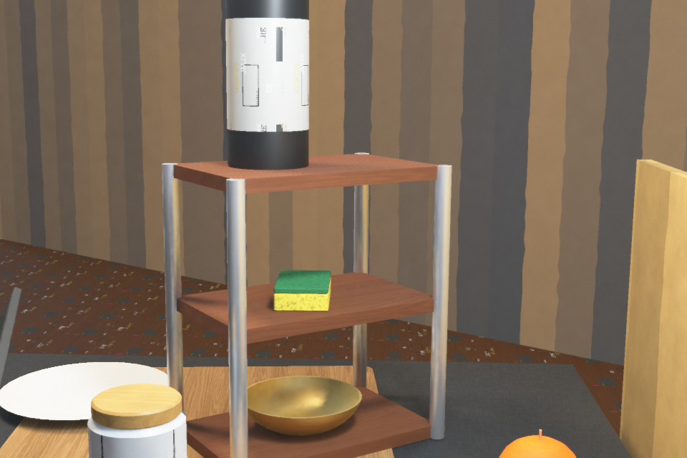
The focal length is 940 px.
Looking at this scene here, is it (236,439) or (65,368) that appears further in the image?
(65,368)

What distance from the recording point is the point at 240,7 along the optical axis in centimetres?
96.2

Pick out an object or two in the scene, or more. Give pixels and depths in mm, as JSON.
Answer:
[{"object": "plate", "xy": [71, 388], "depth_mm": 1232}, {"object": "bowl", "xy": [302, 403], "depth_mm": 1128}]

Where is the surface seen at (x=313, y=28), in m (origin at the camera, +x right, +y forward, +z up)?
(-0.127, 4.014, 0.852)

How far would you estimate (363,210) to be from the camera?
1175 millimetres

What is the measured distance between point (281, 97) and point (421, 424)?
41.0cm

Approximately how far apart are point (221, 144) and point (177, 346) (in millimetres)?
3438

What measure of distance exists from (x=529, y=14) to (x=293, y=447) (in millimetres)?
2693

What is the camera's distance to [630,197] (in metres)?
3.270

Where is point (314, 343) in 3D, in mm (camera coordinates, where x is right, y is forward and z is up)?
(-111, 3602, -439)

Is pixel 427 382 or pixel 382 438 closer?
pixel 382 438

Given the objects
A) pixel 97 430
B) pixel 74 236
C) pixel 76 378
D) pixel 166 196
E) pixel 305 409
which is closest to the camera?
pixel 97 430

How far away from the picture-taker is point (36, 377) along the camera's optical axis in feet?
4.084

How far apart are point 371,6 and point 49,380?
112.13 inches

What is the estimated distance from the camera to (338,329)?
3797 millimetres

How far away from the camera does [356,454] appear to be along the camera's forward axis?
3.385 feet

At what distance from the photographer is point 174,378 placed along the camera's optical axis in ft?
3.508

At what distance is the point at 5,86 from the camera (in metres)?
5.431
